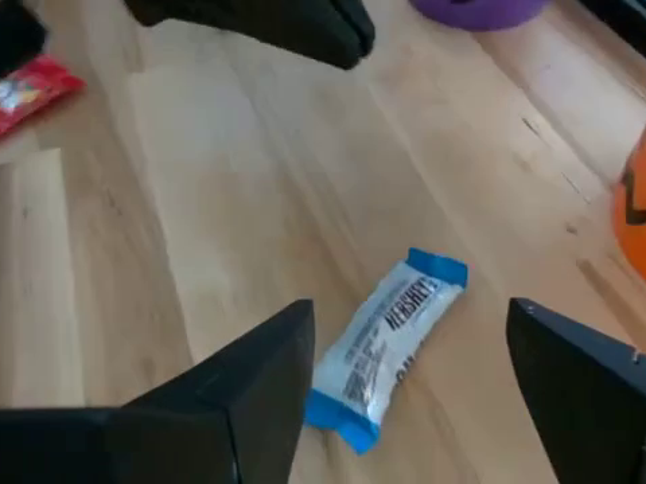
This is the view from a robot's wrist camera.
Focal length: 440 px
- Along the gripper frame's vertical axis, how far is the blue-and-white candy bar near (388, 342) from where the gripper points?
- Down 4.2 centimeters.
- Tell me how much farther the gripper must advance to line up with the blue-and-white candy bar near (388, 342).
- About 5.2 centimeters.
